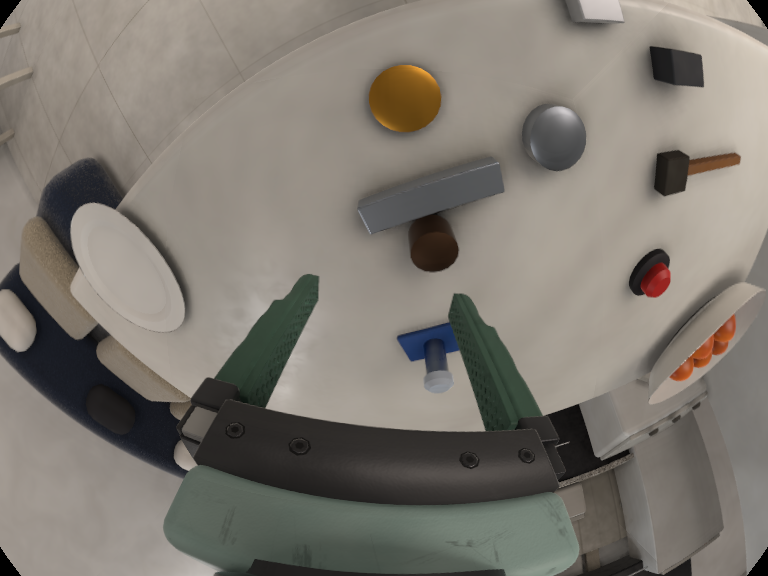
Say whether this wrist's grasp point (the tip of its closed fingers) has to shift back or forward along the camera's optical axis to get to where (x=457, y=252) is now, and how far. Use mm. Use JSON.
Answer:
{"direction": "forward", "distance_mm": 61}

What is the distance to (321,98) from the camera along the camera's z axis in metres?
0.171

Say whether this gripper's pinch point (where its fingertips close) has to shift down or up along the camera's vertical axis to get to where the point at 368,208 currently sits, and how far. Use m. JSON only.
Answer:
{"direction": "up", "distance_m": 0.069}

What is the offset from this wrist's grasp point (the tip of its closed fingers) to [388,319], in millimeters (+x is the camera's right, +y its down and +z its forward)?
(5, 33, 166)

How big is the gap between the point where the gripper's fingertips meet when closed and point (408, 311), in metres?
0.160

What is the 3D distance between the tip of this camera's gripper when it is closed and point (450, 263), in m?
0.092

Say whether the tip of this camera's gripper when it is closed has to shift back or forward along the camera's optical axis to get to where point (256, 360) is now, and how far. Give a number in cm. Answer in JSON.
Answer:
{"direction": "back", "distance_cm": 8.2}

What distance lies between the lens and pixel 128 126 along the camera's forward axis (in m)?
0.712

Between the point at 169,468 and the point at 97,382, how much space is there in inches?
30.82

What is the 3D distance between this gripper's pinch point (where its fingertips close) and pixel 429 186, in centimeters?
9.7

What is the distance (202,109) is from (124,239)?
0.873m

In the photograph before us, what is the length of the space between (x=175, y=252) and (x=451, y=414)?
576 millimetres

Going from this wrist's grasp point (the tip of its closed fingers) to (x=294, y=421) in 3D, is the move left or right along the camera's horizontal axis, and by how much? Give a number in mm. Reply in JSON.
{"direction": "left", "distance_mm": 21}

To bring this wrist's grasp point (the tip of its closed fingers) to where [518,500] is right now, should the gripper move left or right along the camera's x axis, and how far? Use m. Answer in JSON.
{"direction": "right", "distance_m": 0.027}

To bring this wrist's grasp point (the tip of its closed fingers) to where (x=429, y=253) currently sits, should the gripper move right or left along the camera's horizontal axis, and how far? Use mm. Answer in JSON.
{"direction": "right", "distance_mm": 37}

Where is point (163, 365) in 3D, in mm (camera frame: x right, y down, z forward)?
(-479, 168, 458)

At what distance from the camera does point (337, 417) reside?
1.834 feet

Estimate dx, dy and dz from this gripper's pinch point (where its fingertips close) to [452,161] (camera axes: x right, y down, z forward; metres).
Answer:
(0.055, -0.107, 0.037)

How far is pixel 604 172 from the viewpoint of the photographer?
19.5cm

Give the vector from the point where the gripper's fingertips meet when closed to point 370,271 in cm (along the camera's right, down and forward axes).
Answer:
(-1.5, -2.2, 11.6)
